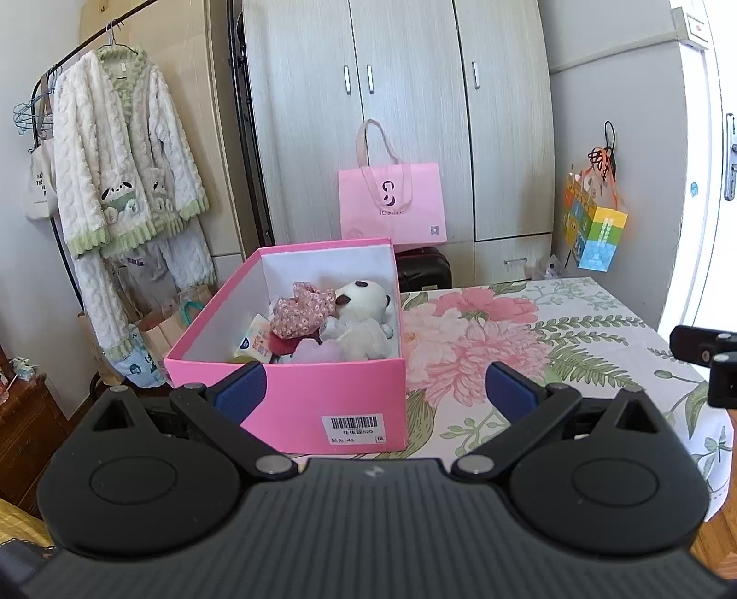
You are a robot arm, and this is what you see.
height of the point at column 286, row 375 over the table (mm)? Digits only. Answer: 102
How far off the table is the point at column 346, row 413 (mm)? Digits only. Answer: 60
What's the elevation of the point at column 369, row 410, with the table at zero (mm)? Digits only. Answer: 62
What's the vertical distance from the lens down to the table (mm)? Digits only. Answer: 259
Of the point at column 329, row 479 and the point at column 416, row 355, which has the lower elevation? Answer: point at column 416, row 355
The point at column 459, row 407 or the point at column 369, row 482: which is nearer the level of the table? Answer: point at column 459, row 407
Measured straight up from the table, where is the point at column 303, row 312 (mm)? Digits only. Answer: 74
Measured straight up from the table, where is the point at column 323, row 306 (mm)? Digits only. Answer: 82
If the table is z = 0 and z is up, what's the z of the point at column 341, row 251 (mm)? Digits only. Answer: 97
